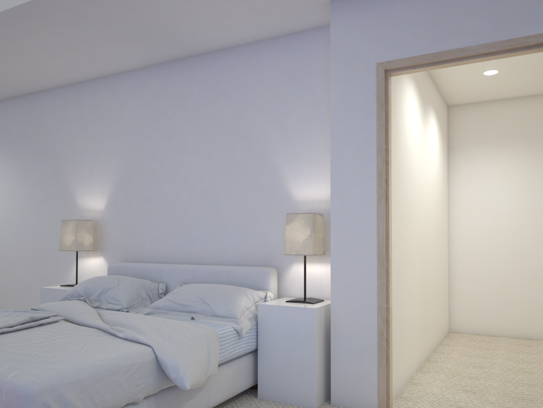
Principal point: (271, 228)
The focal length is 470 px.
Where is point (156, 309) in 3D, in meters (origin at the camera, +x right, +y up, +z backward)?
(-0.79, -0.55, -3.20)

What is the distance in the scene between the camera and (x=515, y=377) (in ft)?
11.3

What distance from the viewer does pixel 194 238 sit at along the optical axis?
3.77 meters

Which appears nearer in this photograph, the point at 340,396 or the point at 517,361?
the point at 340,396

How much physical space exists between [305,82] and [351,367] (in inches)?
77.0

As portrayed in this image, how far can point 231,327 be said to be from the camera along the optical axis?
2784 millimetres

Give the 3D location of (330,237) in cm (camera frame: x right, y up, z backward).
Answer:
(37, -5, -290)

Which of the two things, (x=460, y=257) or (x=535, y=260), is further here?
(x=460, y=257)

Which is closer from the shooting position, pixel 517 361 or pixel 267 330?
pixel 267 330

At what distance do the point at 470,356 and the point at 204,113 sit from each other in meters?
3.05

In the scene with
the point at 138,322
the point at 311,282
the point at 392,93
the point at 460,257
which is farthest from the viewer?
the point at 460,257

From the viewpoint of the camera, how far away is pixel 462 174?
203 inches

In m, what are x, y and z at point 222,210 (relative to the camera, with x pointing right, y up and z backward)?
(-0.38, 0.15, -3.65)

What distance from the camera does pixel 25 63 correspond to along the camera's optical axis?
3.99 m

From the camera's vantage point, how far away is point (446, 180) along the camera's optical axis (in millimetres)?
5121

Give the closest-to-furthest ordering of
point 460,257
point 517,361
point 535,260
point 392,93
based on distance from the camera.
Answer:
point 392,93 → point 517,361 → point 535,260 → point 460,257

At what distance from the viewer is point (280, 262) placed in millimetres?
3401

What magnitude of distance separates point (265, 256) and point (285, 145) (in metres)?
0.82

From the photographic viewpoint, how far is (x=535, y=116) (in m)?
4.83

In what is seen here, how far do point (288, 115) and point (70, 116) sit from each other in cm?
234

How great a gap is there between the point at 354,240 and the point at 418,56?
1114 millimetres

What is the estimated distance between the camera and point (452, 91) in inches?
186

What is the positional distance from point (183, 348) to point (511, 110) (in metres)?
4.37
